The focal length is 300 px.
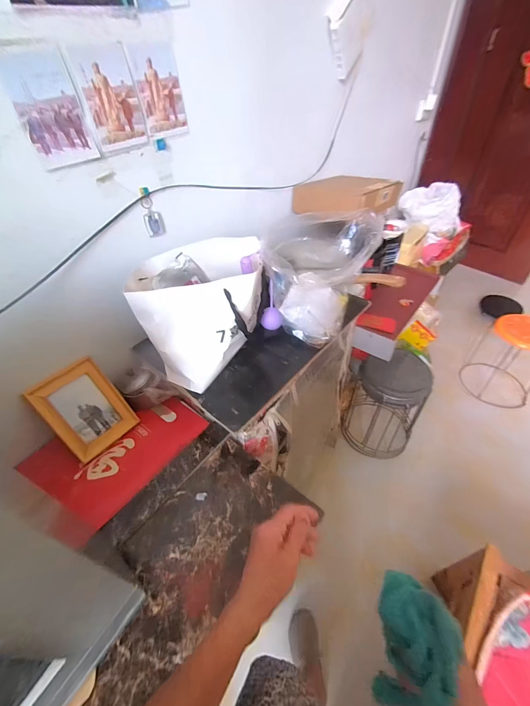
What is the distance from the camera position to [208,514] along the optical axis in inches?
23.14

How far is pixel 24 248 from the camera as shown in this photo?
2.829 ft

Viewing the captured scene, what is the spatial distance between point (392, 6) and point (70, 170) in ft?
4.955

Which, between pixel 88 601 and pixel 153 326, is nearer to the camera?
pixel 88 601

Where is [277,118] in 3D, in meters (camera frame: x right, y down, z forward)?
(0.036, -0.690, 0.878)

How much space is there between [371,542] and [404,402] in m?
0.563

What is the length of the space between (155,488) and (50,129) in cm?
68.3

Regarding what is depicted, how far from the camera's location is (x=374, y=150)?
5.111 ft

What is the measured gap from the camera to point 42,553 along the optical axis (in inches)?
13.12

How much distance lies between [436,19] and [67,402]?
1990 mm

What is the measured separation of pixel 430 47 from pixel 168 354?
5.824 ft

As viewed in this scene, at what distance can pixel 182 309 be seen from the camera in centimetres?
59.1

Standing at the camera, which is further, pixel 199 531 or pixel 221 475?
pixel 221 475

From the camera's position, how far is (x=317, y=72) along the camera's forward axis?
88.8 cm

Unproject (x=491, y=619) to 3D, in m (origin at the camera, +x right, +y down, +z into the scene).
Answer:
(0.579, 0.682, 0.763)

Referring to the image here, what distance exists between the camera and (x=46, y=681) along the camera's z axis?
360 mm

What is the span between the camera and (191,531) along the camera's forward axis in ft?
1.858

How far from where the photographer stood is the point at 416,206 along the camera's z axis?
5.043 ft

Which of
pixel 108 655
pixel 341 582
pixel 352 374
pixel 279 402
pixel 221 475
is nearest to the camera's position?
pixel 108 655

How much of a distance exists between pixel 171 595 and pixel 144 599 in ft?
0.142

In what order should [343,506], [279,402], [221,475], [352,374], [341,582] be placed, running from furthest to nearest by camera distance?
[352,374]
[343,506]
[341,582]
[279,402]
[221,475]

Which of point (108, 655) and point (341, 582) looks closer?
point (108, 655)

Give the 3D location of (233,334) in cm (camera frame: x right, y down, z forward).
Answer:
(-6.7, -4.0, 64.3)
